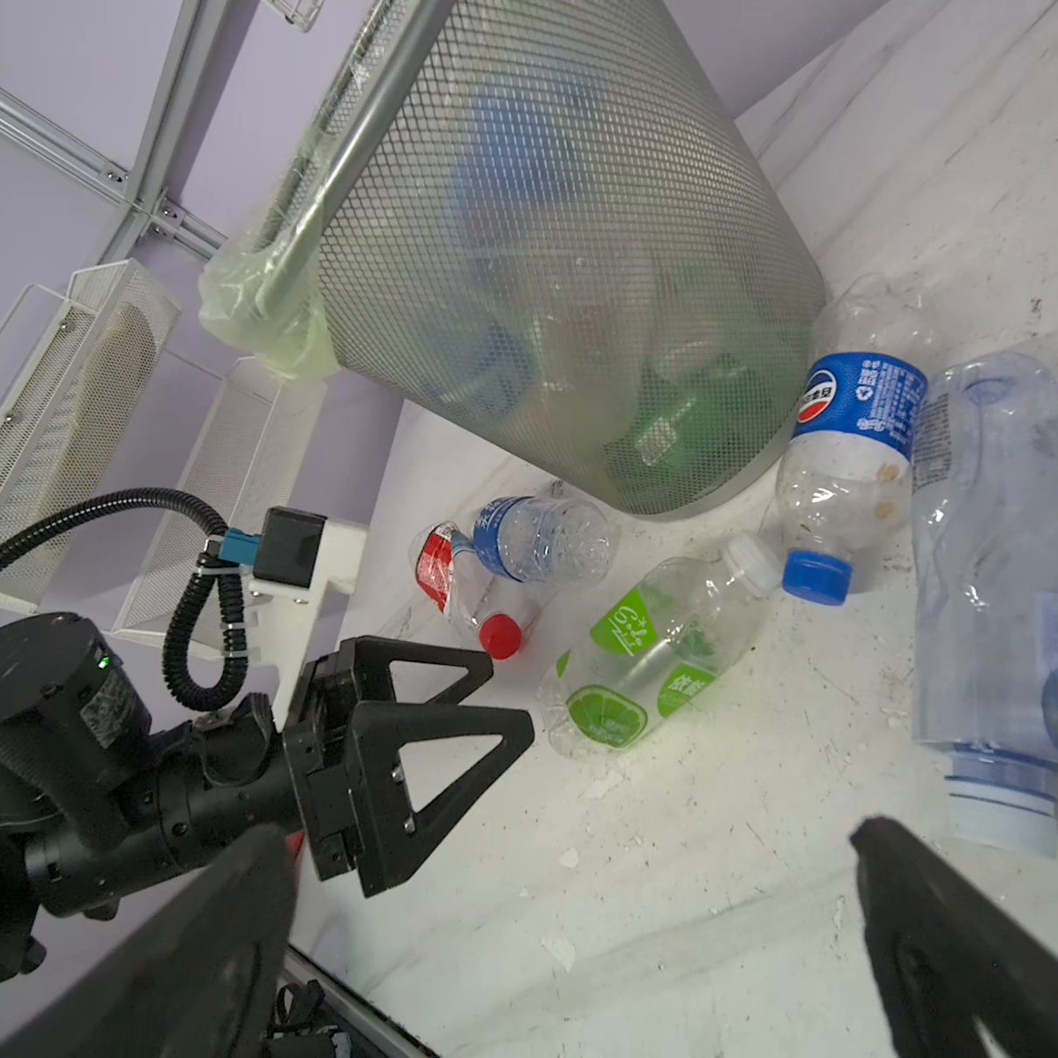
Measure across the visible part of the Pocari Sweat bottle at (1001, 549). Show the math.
Real size ≈ 17.9 cm
Endpoints: (1000, 353), (1004, 847)
Size in the image = √((1004 - 1000)² + (847 - 353)²) = 494 px
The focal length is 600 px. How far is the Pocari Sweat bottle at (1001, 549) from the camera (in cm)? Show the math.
Depth = focal length · real size / size in the image = 600 · 17.9 / 494 = 21.7 cm
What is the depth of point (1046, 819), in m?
0.199
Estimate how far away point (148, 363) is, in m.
0.621
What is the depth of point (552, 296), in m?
0.266
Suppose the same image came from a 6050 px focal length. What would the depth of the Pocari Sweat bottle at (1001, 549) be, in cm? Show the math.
Depth = focal length · real size / size in the image = 6050 · 17.9 / 494 = 219.2 cm
